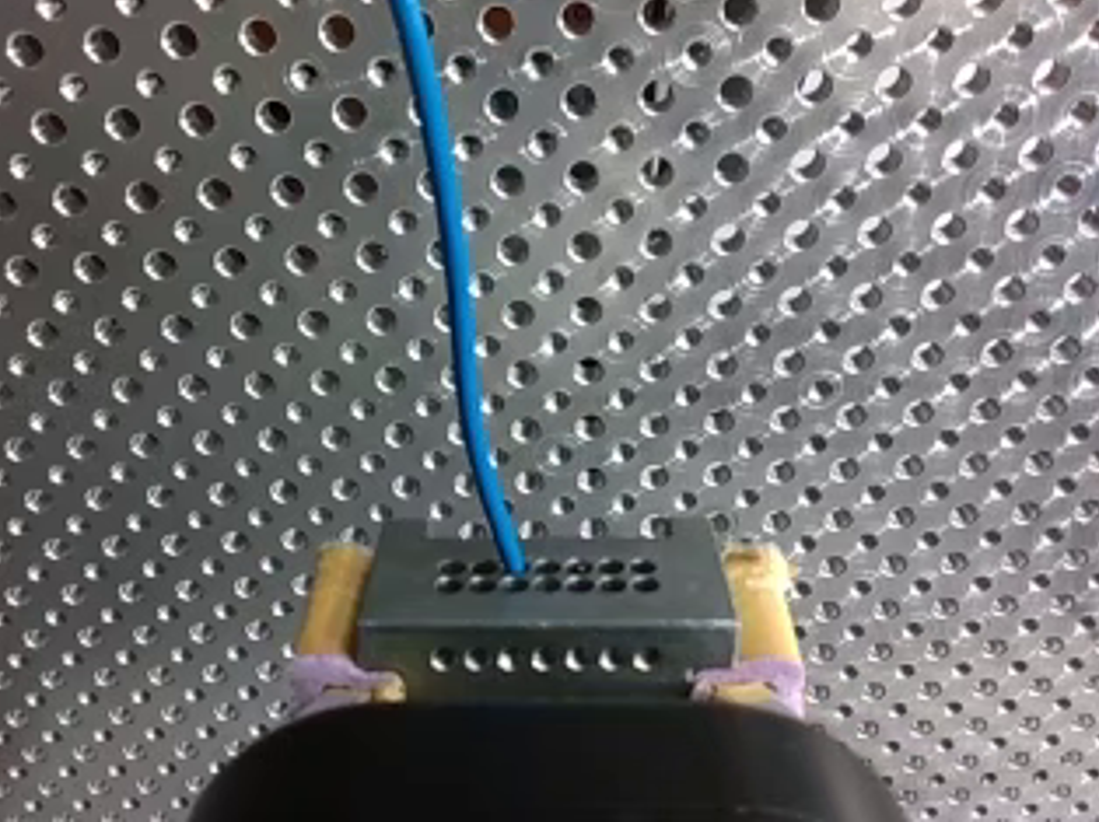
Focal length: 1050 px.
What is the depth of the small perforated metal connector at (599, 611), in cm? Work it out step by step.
Actual size ≈ 4.1 cm
Endpoints: (358, 608), (733, 613)
Size in pixels = sqrt((733 - 358)^2 + (613 - 608)^2) = 375 px
Depth = focal length * actual size / size in pixels = 1050 * 4.1 / 375 = 11.5 cm
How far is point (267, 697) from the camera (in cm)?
39.1
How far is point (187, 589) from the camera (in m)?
0.366
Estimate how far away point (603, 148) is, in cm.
27.9
